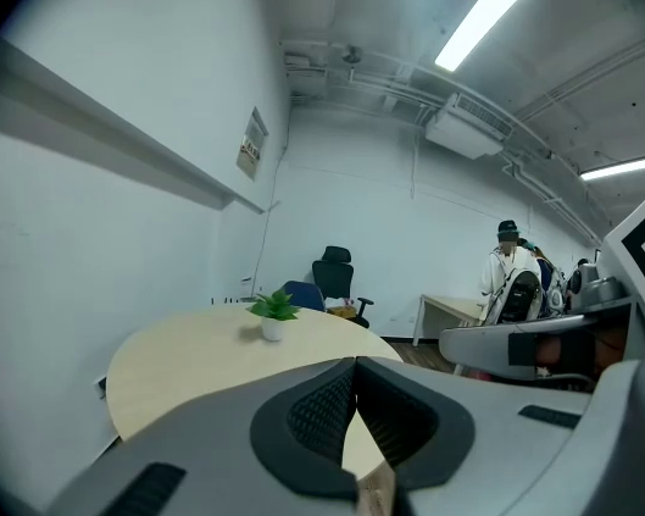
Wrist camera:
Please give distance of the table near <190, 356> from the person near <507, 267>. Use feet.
I'd say 5.6 ft.
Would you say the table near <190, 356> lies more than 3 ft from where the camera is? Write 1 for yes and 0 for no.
0
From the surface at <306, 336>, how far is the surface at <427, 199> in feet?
I'd say 7.5 ft.
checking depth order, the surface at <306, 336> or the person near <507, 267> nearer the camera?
It's the surface at <306, 336>.
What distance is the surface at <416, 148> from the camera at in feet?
Depth: 6.8 ft.
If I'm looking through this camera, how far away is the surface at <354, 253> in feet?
7.0 ft, roughly.
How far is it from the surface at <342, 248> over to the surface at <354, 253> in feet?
Somewhere around 0.6 ft.
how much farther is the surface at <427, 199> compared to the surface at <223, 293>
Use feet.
It's 1.8 ft farther away.
